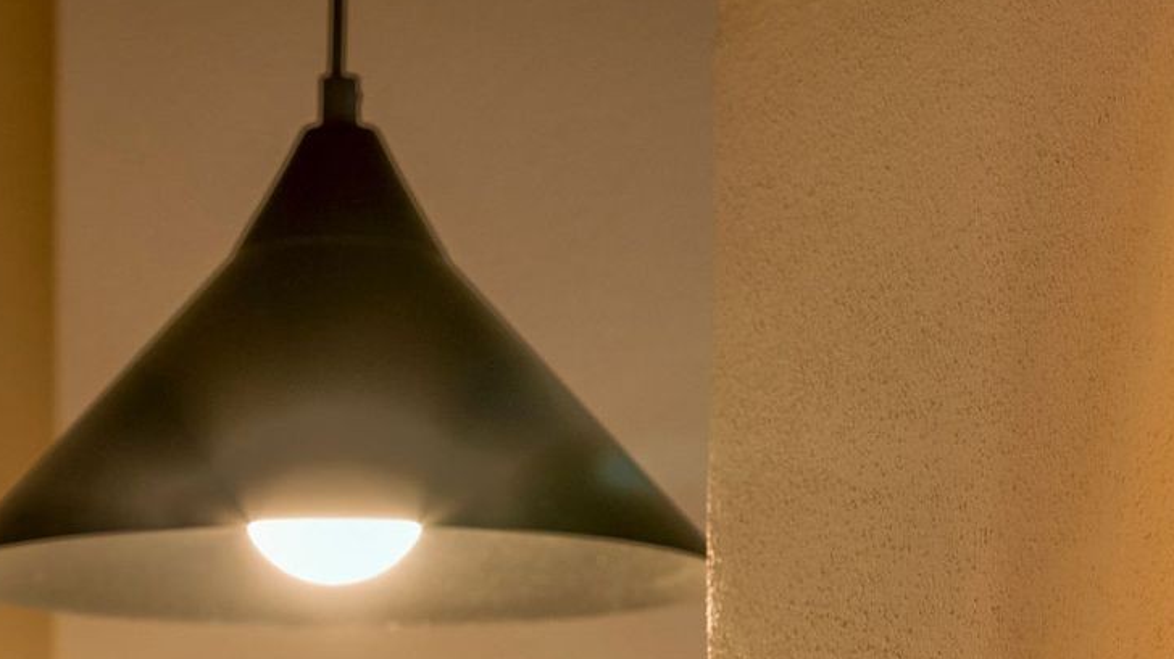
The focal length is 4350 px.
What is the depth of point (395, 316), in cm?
169.4
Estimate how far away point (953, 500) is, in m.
1.368
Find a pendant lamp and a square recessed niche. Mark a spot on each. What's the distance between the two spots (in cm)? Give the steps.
Pendant lamp: pixel (337, 439), depth: about 165.6 cm
Square recessed niche: pixel (850, 353), depth: about 142.2 cm
Difference in the image plane: about 17.8 cm
Depth difference = 165.6 - 142.2 = 23.4 cm
Straight-line distance = sqrt(difference in the image plane^2 + depth difference^2) = sqrt(17.8^2 + 23.4^2) = 29.4 cm
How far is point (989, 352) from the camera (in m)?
1.352
